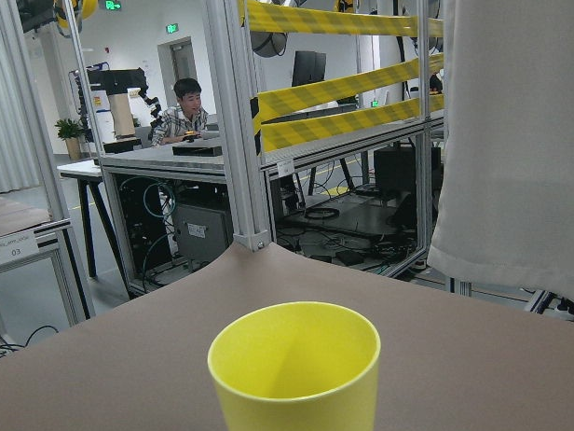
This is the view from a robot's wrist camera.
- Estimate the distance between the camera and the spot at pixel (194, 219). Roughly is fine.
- 86in.
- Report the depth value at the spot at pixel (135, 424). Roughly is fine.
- 12in.
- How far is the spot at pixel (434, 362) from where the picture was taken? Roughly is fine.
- 12in.
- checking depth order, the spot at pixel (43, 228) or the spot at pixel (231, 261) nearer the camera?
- The spot at pixel (231, 261).
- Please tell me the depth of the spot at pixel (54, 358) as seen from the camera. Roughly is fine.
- 15in.
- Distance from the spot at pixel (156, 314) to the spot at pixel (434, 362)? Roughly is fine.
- 11in.
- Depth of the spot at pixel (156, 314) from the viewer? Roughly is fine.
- 17in.
